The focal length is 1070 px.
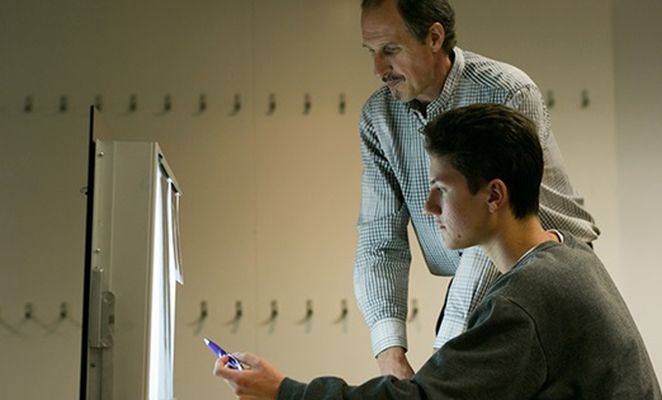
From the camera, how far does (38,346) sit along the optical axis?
451 cm

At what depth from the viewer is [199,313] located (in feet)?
14.8

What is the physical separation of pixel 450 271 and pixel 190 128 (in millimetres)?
2485

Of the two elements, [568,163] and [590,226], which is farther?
[568,163]

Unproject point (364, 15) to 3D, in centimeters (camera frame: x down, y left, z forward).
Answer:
(-38, -7, 220)

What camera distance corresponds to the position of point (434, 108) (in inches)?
86.1

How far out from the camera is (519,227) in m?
1.56

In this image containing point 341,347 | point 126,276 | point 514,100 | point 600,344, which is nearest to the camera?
point 600,344

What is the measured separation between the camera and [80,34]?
4.69 meters

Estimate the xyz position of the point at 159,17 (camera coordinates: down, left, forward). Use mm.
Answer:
(-801, 754, 4698)

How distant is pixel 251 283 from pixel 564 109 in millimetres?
1529

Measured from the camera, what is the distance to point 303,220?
4.55m

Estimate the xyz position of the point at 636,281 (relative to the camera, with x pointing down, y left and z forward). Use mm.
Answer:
(339, -1275, 4506)

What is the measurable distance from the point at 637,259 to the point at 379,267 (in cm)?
254

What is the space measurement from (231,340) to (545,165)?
2.69 meters

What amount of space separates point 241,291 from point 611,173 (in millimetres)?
1647

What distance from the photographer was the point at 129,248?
5.36ft

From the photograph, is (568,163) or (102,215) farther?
(568,163)

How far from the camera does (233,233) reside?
4.55m

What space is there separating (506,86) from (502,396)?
2.94 feet

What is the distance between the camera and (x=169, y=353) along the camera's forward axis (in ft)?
6.66

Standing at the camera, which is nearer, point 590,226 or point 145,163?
point 145,163

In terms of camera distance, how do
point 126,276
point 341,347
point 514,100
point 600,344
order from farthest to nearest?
point 341,347
point 514,100
point 126,276
point 600,344
